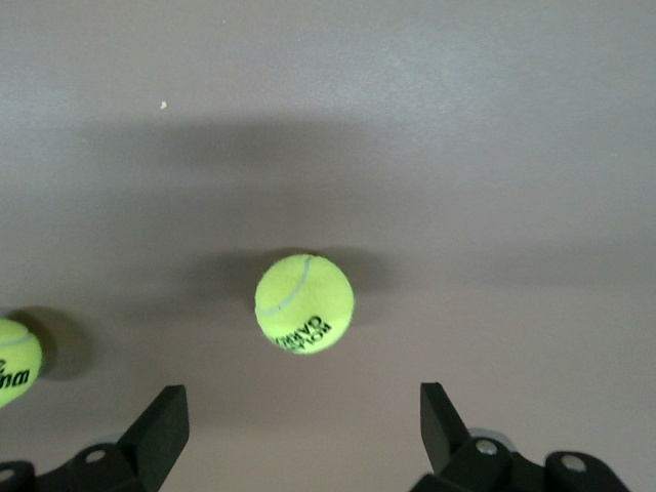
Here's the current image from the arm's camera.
The yellow-green tennis ball @ (303, 294) is approximately 66 mm in width.
In this image, the depth of the yellow-green tennis ball @ (303, 294) is roughly 252 mm.
